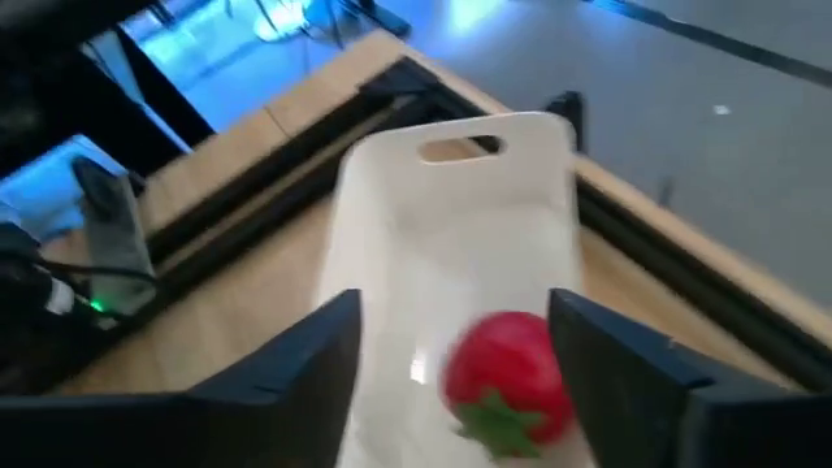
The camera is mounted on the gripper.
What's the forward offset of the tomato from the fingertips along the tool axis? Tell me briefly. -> About 4.8 cm, forward only.
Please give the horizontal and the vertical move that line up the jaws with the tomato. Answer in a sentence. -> That's 2.5 cm right and 7.3 cm down.
